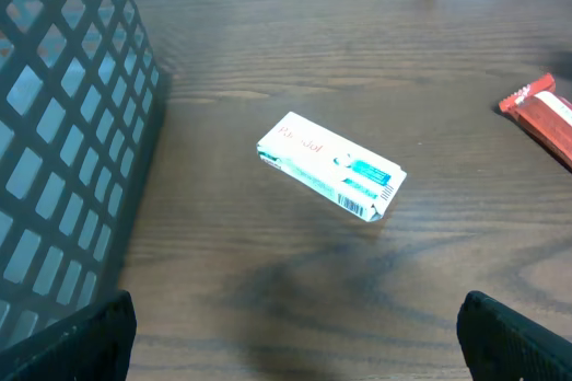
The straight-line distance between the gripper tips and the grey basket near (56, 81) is 20 centimetres.
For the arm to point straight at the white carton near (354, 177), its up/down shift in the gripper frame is 5 centimetres down.
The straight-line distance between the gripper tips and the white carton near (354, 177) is 21 centimetres.
